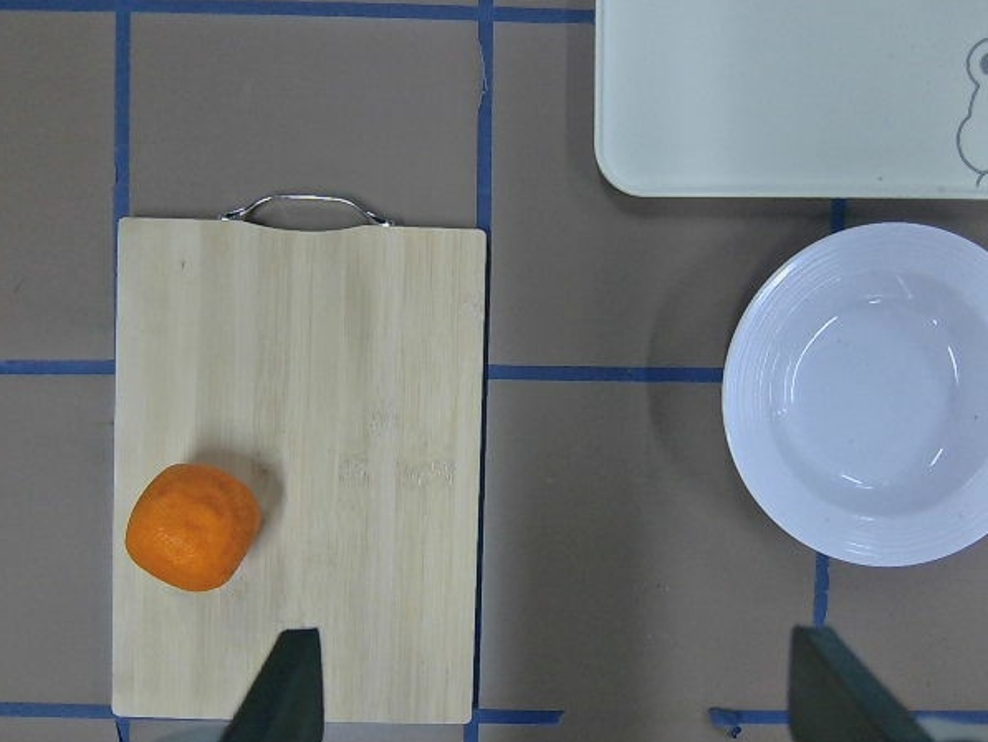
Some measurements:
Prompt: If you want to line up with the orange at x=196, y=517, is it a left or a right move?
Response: left

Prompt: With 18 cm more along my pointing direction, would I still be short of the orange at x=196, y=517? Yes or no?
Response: Yes

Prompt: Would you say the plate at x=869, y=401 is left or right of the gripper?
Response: right

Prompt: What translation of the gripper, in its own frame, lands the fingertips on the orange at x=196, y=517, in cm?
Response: 18.5 left, 5.9 down, 28.0 forward

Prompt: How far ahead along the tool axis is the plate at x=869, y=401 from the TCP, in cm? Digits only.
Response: 36.6

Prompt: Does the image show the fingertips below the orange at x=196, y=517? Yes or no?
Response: Yes

